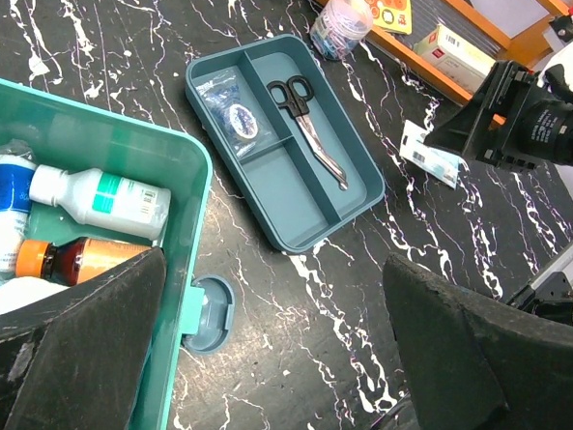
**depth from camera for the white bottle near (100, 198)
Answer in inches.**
11.1 inches

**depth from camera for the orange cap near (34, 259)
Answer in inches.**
10.2 inches

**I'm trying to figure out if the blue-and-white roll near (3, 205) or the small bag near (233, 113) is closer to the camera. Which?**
The blue-and-white roll

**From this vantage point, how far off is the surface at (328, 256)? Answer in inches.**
16.2 inches

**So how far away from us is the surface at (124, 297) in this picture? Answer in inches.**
4.3 inches

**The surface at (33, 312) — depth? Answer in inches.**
3.3 inches

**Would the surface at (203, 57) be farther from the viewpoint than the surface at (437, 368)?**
Yes

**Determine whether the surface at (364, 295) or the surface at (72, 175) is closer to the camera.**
The surface at (72, 175)

